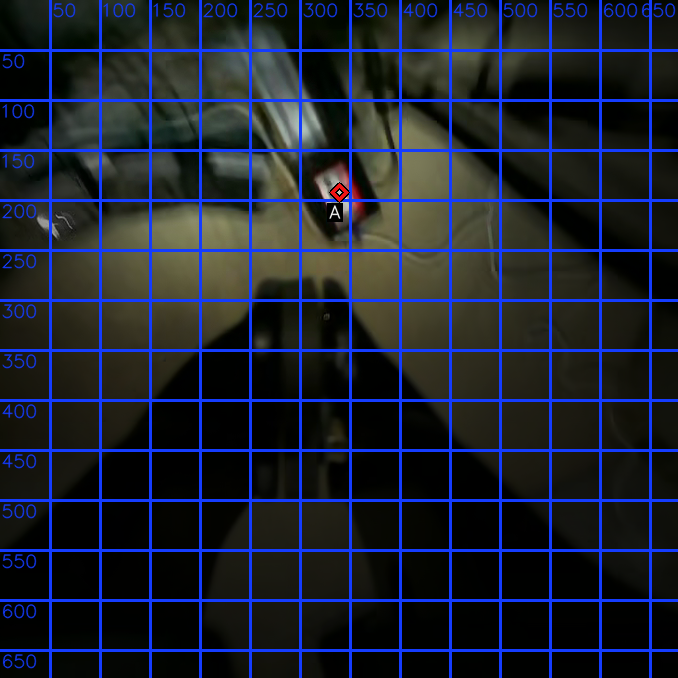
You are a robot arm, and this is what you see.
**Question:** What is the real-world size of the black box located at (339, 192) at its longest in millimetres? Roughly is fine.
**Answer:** 287

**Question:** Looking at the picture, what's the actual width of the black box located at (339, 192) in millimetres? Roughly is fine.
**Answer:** 108

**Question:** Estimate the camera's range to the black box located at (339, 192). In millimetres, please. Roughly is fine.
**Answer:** 791

